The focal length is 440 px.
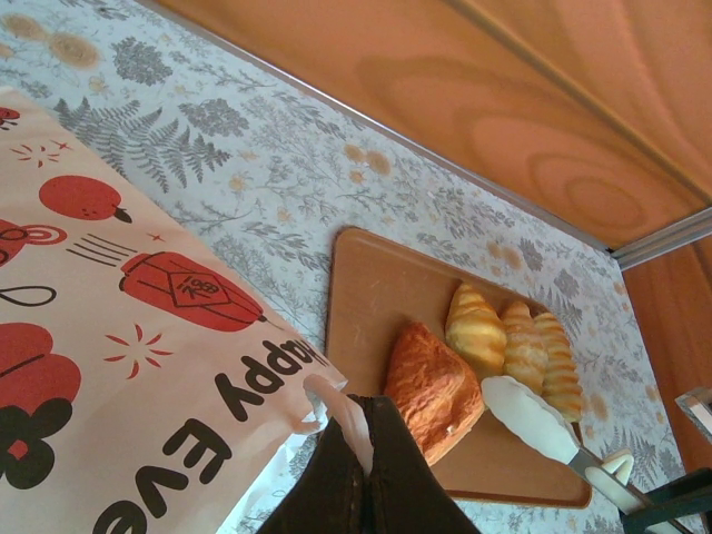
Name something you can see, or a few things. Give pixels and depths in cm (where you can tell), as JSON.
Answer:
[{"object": "bag", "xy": [111, 367]}, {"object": "tray", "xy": [373, 289], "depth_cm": 48.3}]

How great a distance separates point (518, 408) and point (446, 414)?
0.207 ft

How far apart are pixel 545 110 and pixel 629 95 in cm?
11.3

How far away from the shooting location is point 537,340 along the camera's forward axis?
0.536 m

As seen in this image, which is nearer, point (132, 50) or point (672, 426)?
point (132, 50)

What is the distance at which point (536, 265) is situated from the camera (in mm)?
706

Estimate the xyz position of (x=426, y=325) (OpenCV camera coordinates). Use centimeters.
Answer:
(8.1, 6.9, 50.4)

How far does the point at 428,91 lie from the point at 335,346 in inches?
15.90

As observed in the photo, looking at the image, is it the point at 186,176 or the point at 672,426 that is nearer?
the point at 186,176

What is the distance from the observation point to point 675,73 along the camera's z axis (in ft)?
1.928

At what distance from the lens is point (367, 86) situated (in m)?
0.613

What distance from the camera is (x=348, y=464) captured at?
0.064 metres

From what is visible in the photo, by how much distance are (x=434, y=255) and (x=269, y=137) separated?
254 millimetres

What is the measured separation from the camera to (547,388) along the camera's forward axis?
541 millimetres

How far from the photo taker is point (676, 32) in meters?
0.539

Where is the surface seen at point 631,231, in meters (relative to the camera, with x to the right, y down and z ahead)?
(0.569, -0.071, 0.891)

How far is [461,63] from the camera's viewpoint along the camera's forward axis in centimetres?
58.6
